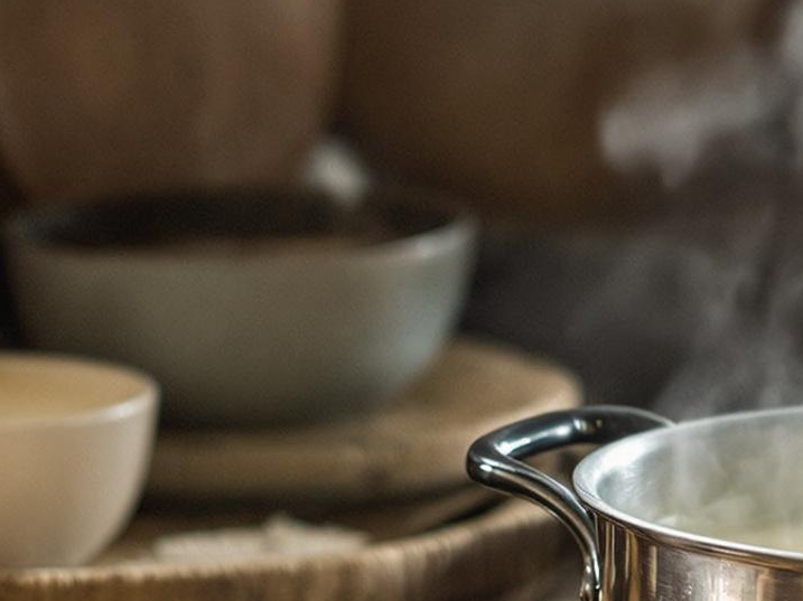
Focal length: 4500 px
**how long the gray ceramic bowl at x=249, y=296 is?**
19.4 centimeters

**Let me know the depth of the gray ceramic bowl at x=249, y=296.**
192.9 centimeters

